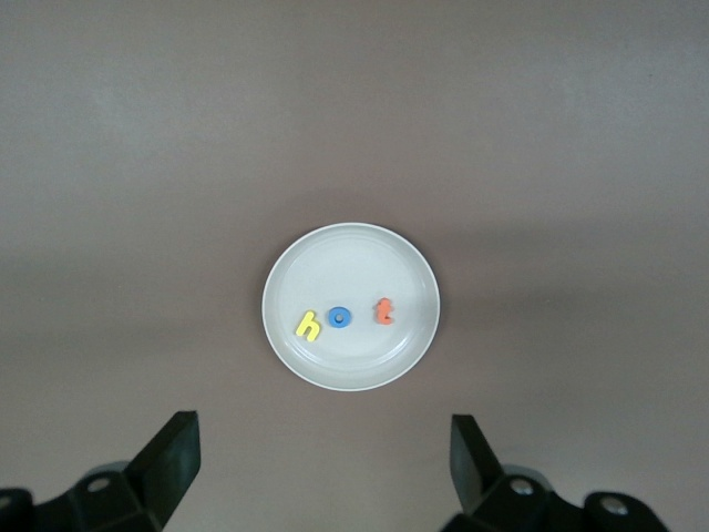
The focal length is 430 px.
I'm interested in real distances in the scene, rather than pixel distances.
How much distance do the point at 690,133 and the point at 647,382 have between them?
0.991 feet

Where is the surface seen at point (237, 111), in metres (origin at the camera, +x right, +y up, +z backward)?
(-0.125, 0.163, -0.445)

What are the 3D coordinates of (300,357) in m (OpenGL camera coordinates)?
(-0.066, -0.105, -0.504)

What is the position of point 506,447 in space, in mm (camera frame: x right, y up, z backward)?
(194, -233, -554)

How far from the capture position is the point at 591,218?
1.593 feet

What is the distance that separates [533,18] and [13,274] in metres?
0.626

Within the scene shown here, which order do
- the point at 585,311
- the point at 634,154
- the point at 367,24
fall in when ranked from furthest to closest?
1. the point at 585,311
2. the point at 634,154
3. the point at 367,24

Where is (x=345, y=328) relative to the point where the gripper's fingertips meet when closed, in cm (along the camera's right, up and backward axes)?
(-0.4, -1.2, -34.1)

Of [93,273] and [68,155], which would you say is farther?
[93,273]

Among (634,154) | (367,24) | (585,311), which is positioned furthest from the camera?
(585,311)

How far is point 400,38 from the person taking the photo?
0.434 m

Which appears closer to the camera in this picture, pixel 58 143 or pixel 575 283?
pixel 58 143

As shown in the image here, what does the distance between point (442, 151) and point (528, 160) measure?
96 millimetres

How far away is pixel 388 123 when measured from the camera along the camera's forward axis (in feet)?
1.487

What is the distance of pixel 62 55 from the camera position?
426 mm

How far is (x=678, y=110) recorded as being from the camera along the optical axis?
460 millimetres

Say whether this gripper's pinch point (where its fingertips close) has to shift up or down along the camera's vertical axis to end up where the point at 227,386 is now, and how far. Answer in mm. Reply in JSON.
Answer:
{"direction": "down", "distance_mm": 84}

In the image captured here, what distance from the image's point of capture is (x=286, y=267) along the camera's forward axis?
0.475m

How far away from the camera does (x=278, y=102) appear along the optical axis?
1.458ft

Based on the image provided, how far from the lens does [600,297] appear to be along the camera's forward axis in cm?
50.9

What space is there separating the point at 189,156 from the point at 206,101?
6.0 cm

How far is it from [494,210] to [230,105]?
305mm

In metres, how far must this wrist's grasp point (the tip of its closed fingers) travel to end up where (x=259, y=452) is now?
0.434

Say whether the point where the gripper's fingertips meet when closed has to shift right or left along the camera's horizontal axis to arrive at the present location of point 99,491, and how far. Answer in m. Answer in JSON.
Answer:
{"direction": "left", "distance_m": 0.051}

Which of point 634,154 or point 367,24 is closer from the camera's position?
point 367,24

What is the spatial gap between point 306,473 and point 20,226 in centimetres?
44.4

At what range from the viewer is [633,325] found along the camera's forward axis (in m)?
0.519
